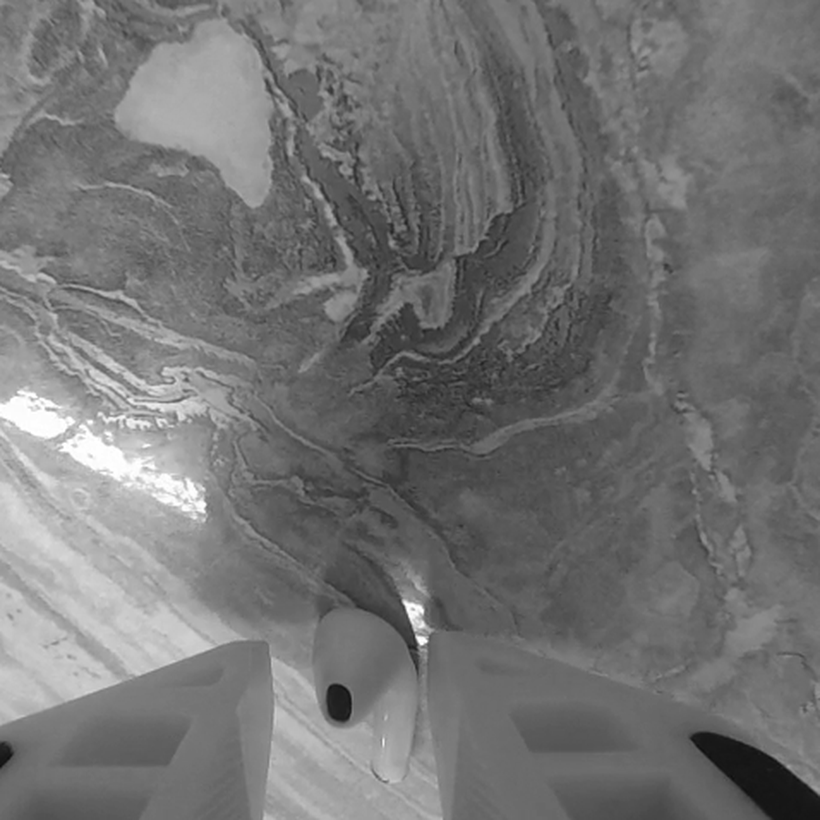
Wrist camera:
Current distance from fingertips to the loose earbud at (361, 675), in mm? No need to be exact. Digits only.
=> 2
